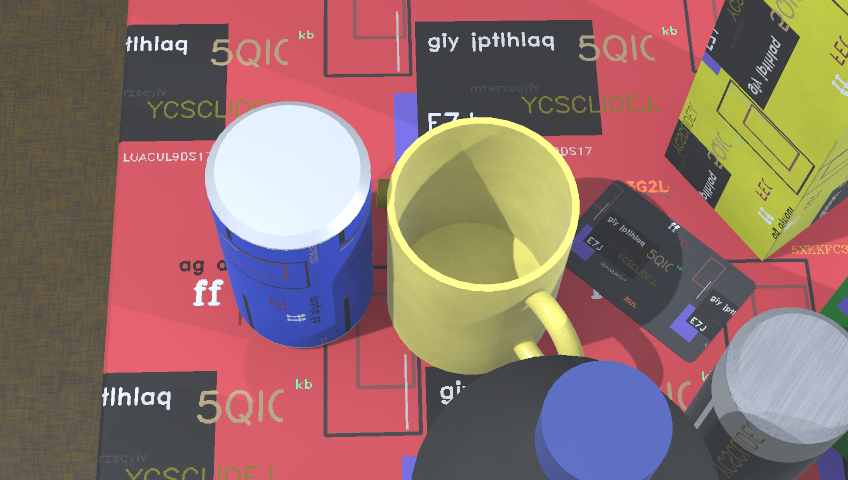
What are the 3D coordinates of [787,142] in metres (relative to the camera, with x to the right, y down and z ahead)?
(0.154, -0.041, 0.596)

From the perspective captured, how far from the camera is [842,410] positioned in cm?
50.8

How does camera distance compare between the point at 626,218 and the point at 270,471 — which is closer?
the point at 270,471

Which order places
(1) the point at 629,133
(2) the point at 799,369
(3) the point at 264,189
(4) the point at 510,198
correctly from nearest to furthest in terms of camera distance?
(2) the point at 799,369 < (3) the point at 264,189 < (4) the point at 510,198 < (1) the point at 629,133

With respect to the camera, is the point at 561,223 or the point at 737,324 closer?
the point at 561,223

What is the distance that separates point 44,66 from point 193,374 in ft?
3.865

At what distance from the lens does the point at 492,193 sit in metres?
0.646

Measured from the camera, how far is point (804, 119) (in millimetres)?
575

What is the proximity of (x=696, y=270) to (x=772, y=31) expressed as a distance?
0.498 ft

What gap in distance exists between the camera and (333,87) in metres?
0.712

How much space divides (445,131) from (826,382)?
0.606ft

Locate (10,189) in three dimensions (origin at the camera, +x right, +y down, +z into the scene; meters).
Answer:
(-0.490, -0.060, 1.665)

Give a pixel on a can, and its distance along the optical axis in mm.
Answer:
[294, 221], 547 mm

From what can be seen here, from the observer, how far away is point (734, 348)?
51.9 centimetres

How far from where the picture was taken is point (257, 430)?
2.093ft

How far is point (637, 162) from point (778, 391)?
211mm

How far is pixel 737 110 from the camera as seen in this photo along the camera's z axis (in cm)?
61.6

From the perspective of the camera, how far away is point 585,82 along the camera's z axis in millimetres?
717
